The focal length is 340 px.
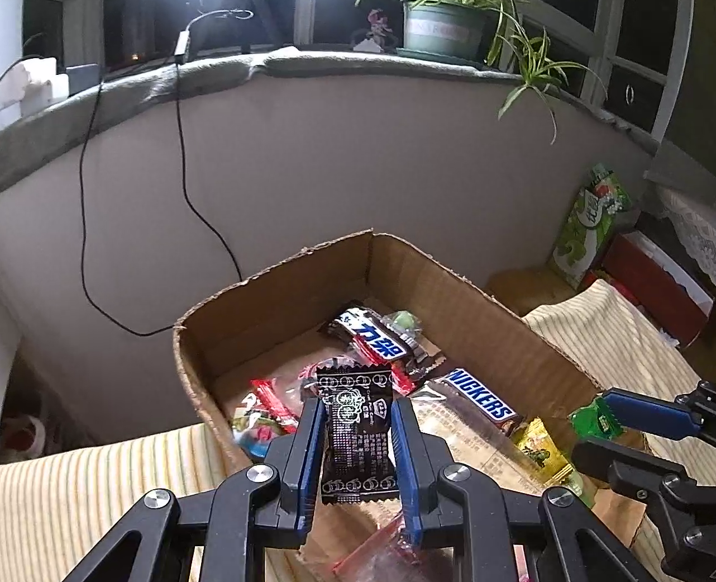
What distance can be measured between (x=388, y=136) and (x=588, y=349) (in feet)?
1.195

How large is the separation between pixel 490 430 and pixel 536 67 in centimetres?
41.5

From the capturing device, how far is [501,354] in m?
0.209

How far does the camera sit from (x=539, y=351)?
0.187 meters

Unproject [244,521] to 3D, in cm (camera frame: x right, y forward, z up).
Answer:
(-2.4, 5.7, -4.7)

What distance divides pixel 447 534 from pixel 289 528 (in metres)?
0.036

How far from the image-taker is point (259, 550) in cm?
5.6

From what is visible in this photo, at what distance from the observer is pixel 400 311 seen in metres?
0.246

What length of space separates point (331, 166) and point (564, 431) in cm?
40.4

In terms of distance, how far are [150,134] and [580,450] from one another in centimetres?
45.8

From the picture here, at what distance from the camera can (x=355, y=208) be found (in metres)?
0.500

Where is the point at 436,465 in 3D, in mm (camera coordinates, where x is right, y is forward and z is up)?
(21, 81, -46)

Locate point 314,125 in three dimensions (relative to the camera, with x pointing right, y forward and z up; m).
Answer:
(-0.054, 0.396, 0.209)

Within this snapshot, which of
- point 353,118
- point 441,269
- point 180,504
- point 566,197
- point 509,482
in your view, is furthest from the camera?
point 566,197

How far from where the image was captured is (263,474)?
0.241 ft

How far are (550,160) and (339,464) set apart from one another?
703 millimetres

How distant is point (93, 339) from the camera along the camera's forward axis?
0.417 m

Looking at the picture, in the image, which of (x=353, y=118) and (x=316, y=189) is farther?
(x=316, y=189)

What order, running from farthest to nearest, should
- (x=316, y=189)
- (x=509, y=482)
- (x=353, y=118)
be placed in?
(x=316, y=189) → (x=353, y=118) → (x=509, y=482)

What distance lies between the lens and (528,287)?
29.23 inches

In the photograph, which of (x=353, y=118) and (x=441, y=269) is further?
(x=353, y=118)

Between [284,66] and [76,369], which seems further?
[76,369]

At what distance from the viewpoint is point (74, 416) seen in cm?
48.4
